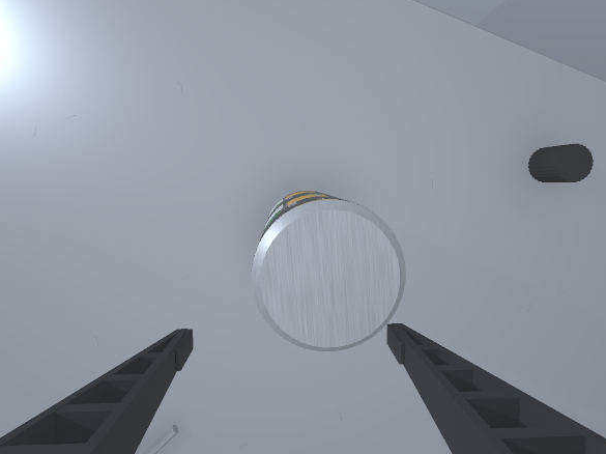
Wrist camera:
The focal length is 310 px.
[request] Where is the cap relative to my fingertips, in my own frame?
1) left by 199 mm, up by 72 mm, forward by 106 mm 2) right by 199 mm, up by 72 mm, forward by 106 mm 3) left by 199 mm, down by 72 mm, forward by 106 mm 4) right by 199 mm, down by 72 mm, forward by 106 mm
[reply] 2
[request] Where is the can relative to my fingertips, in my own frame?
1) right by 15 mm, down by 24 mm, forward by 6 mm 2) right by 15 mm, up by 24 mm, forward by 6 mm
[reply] 2
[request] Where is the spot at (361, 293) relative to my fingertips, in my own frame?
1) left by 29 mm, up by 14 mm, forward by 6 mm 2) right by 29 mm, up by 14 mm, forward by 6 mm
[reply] 2
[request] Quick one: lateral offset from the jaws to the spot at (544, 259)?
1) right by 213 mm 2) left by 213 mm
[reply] 1
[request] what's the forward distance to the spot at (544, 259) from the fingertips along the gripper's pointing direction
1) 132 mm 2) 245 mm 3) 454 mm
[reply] 1
